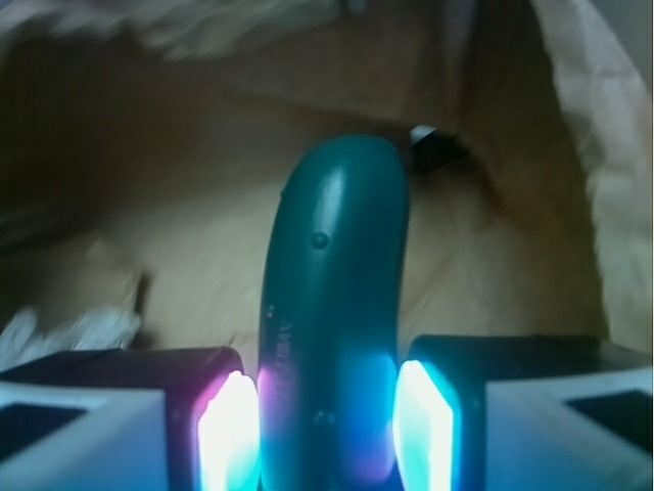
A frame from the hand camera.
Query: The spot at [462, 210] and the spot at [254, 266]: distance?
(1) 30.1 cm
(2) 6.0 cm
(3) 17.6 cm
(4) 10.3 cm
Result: (4)
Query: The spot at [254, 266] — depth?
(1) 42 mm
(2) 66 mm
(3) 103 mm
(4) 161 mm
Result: (4)
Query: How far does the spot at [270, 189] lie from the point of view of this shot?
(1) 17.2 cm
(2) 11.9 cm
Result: (1)
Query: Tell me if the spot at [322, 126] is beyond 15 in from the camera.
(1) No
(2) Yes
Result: (1)
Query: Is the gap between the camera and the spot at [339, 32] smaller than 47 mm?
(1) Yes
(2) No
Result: (2)
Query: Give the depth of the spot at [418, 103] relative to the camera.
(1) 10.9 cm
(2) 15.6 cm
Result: (1)
